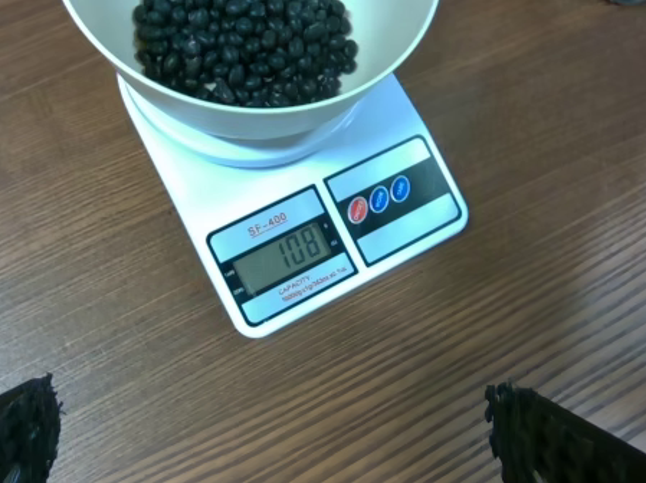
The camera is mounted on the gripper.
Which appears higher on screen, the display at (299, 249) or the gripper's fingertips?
In the image, the display at (299, 249) appears higher than the gripper's fingertips.

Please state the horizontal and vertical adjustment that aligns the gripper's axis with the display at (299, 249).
Move 0.7 cm to the right and 4.3 cm down.

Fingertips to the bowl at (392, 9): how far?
The gap is 21.4 cm.

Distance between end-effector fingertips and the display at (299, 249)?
16.2 cm.

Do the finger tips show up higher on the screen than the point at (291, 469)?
Yes.

